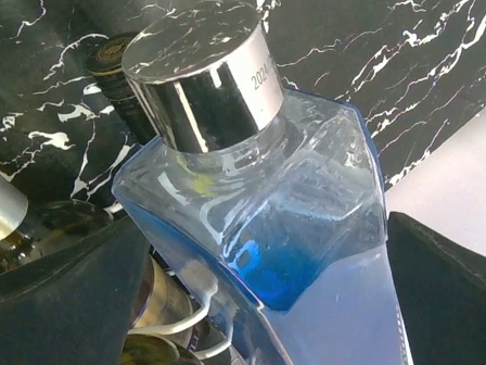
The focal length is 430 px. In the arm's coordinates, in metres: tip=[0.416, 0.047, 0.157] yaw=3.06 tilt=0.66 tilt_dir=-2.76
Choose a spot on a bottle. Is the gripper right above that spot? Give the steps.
Bottle: pixel (256, 185)
Spot straight below the gripper: (129, 85)
Offset right in the picture ≈ -0.013 m (measured parallel to the ground, though from here the point appears right of the landing spot)
Offset up in the picture ≈ 0.030 m (measured parallel to the ground, though from here the point appears below the landing spot)
Picture right, in the arm's axes = (cos(yaw), sin(yaw)) = (cos(3.06), sin(3.06)) = (-0.997, 0.082)
Picture up, in the arm's axes = (-sin(yaw), cos(yaw)) = (-0.082, -0.997)
Move = offset right * picture right + offset up * picture up = -0.013 * (-0.997, 0.082) + 0.030 * (-0.082, -0.997) = (0.011, -0.031) m
Goal = tip + move = (0.416, 0.047) + (0.011, -0.031) = (0.427, 0.016) m
Length of the move = sqrt(0.011^2 + (-0.031)^2) = 0.033 m
Lined up (within 0.02 m)? 0.033 >= 0.02, so no
